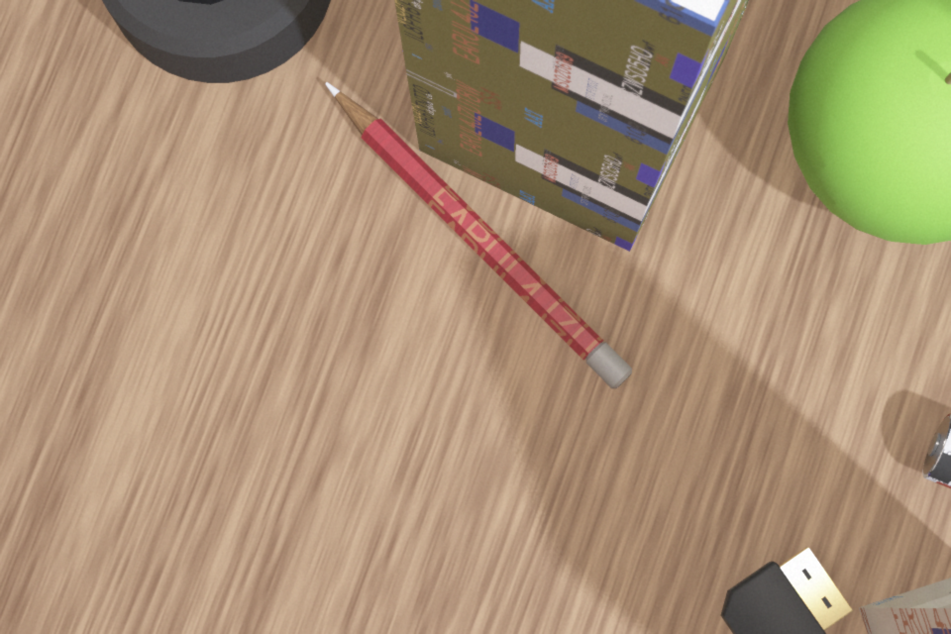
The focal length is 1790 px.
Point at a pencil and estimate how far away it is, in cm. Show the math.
Position in the image: (486, 243)
Edge pixels: (326, 83), (624, 381)
Size in the image = sqrt((624 - 326)**2 + (381 - 83)**2) = 421 px
Real size ~ 13.2 cm
Depth = focal length * real size / size in the image = 1790 * 13.2 / 421 = 56.1 cm
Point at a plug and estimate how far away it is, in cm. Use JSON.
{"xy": [786, 599], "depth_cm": 53.0}
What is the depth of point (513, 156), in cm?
51.2
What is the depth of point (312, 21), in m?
0.56
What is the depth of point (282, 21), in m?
0.54
